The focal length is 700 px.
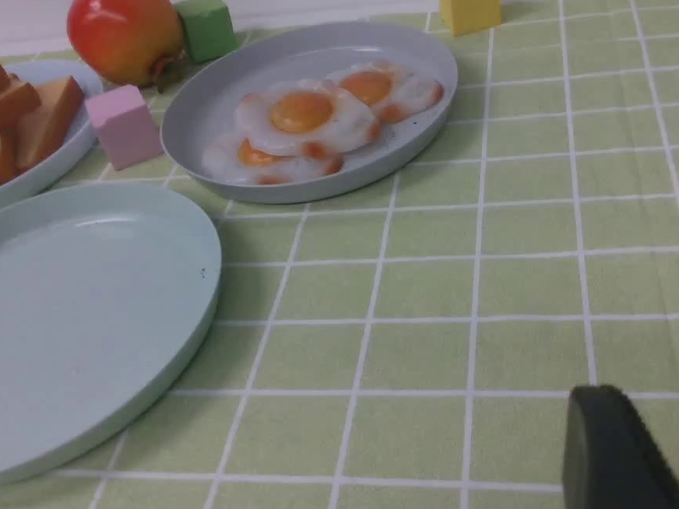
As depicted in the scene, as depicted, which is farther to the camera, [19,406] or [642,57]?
[642,57]

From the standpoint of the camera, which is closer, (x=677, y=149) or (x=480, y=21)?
(x=677, y=149)

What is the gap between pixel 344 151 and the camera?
1.352 feet

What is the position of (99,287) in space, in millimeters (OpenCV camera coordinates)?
(-124, 17, 377)

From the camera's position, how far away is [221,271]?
1.215ft

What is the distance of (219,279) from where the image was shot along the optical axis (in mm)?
339

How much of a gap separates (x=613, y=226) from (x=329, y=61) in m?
0.259

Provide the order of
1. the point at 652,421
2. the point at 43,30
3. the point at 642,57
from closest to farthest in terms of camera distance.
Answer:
1. the point at 652,421
2. the point at 642,57
3. the point at 43,30

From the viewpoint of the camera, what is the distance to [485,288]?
32.0cm

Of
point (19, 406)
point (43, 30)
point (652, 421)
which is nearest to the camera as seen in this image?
point (652, 421)

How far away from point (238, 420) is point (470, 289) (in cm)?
11.8

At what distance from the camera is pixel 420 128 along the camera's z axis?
0.418 meters

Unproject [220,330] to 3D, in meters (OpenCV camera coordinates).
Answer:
(-0.056, 0.036, 0.338)

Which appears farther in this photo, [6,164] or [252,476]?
[6,164]

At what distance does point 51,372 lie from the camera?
0.340 meters

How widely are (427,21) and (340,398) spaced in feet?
1.142

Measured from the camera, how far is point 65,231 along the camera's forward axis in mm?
417

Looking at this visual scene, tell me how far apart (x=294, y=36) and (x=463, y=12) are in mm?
123

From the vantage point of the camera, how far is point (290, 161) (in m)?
0.414

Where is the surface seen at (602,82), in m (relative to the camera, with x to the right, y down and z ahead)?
(0.161, -0.105, 0.425)

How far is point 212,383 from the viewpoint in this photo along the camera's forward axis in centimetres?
31.5

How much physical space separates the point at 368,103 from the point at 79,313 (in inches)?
8.20

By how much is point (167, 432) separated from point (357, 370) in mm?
83
